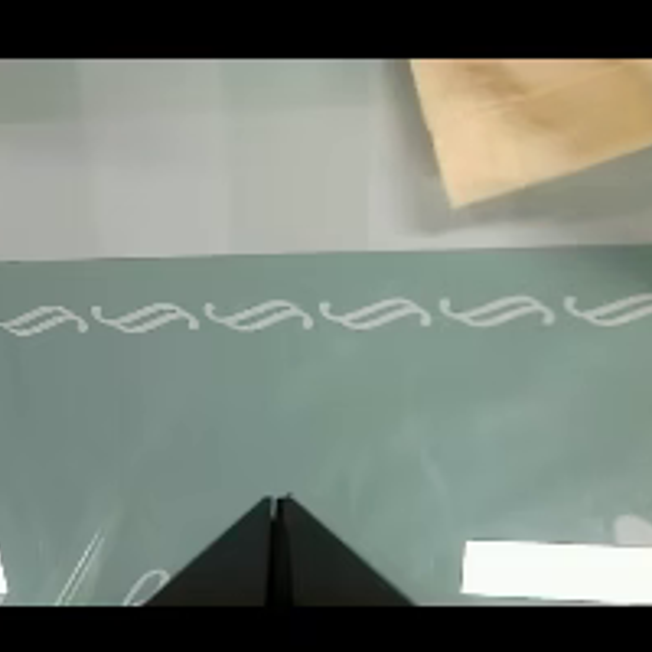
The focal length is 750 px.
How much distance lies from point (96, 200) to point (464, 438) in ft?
0.465

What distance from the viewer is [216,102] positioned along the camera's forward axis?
220mm

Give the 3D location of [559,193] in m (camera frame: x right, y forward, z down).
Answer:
(0.067, 0.227, -0.038)

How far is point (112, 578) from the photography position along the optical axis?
0.902 feet

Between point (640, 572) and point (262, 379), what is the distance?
0.484 feet

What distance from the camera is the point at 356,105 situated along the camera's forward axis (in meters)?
0.220

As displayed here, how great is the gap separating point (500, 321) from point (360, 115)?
7.6 cm

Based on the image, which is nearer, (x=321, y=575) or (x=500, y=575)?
(x=321, y=575)

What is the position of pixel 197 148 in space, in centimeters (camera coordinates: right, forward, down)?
(-3.8, 22.3, -5.3)

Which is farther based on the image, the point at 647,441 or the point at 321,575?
the point at 647,441

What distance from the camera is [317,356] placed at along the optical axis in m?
0.244

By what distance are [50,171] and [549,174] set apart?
14.8 cm

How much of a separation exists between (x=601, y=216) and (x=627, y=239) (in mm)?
11

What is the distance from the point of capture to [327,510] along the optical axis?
0.861 ft

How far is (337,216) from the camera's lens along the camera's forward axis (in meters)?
0.228

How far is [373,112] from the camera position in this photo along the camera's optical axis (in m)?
0.220

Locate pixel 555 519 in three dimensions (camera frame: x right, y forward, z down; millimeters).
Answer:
(79, 260, 67)

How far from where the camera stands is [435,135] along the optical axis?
8.67 inches

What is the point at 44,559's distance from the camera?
0.273 metres

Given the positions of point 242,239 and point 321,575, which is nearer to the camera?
point 321,575

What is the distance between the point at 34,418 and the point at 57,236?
6.7cm
